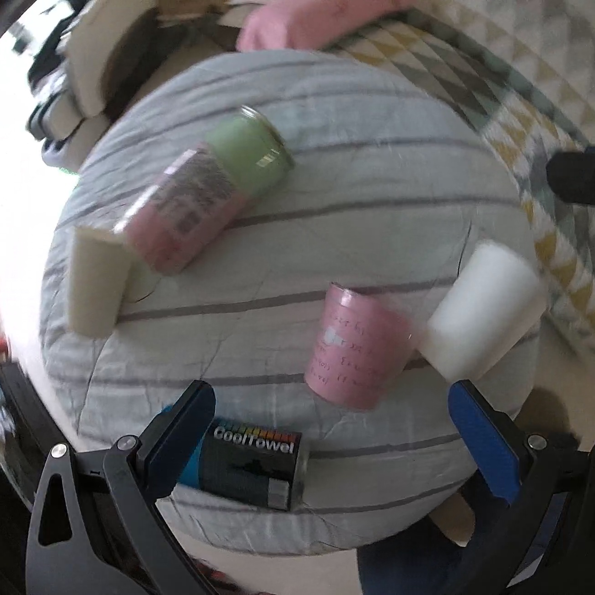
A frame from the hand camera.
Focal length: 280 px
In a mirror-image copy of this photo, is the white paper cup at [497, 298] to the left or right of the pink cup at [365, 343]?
left
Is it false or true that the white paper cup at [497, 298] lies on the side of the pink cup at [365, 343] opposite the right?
false
